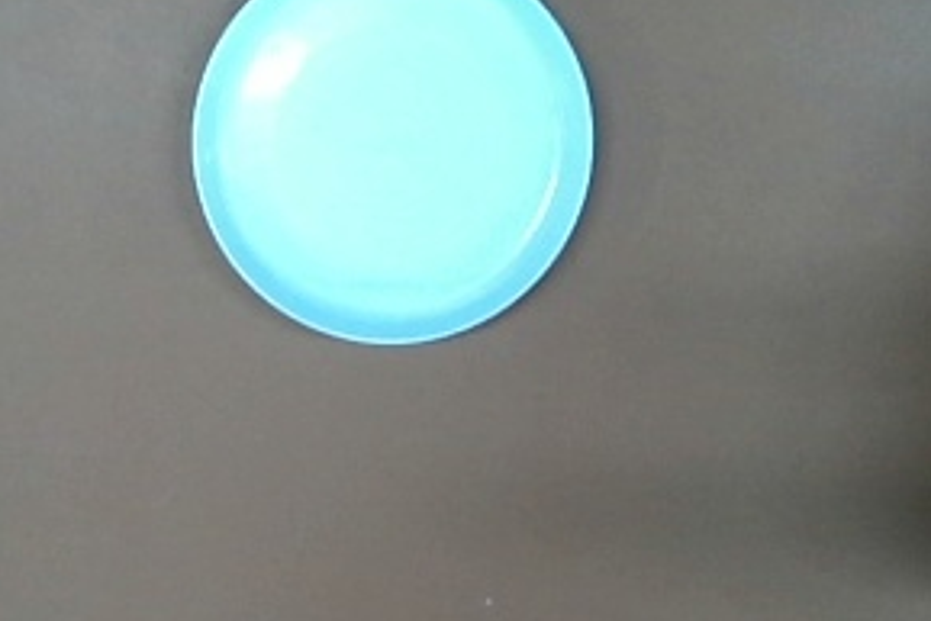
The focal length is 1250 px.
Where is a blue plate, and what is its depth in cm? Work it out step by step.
Position in the image: (391, 104)
Edges: (194, 141), (591, 141)
Size in pixels = 591 - 194 = 397 px
Actual size ~ 18.4 cm
Depth = focal length * actual size / size in pixels = 1250 * 18.4 / 397 = 57.9 cm
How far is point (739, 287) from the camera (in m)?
0.60
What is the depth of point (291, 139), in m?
0.59
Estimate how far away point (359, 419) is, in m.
0.62
